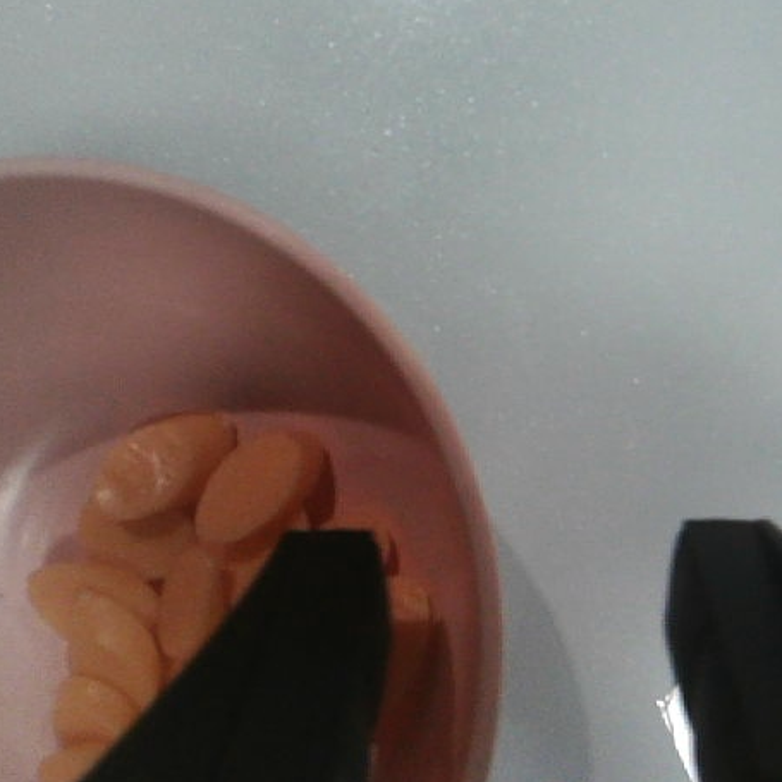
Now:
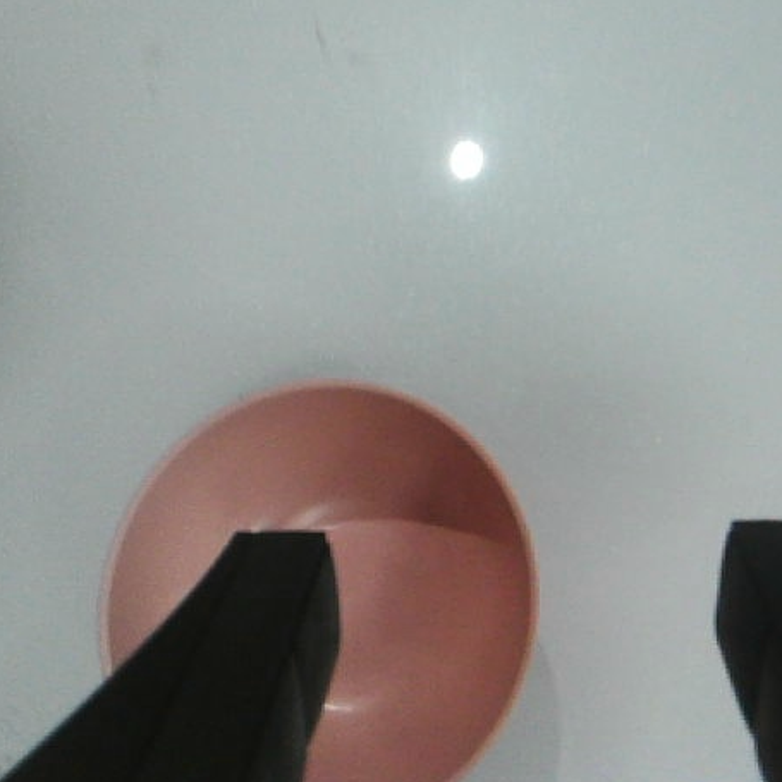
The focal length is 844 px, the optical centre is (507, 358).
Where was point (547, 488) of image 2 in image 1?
[485, 278]
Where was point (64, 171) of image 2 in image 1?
out of view
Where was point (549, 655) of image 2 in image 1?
[524, 569]
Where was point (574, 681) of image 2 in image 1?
[575, 606]
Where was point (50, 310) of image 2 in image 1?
out of view
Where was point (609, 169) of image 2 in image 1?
out of view
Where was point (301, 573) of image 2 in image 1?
on the gripper
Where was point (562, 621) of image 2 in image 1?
[541, 507]
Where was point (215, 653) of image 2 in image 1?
on the gripper
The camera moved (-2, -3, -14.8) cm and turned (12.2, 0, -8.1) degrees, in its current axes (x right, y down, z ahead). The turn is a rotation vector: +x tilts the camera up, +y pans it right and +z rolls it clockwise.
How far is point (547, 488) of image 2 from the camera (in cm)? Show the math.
Same point in image 1: (485, 278)
Lens distortion: small
With the camera's turn undone = (485, 278) rotated by (-12.2, 0, 8.1) degrees = (484, 455)
Shift in x = 484 − 547 = -63 px
Pixels from centre = 484 − 507 = -23 px
Depth = (focal length × move right − pixels from centre × move ahead) ÷ shift = (844 × (-2) − (-23) × (-14.8)) ÷ (-63) = (-1688 − 340.4) ÷ (-63) = -2028.4 ÷ (-63) = 32.2 cm
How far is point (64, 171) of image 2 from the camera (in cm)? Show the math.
Same point in image 1: out of view, so can't triangulate
Estimated depth ≈ 37.0 cm
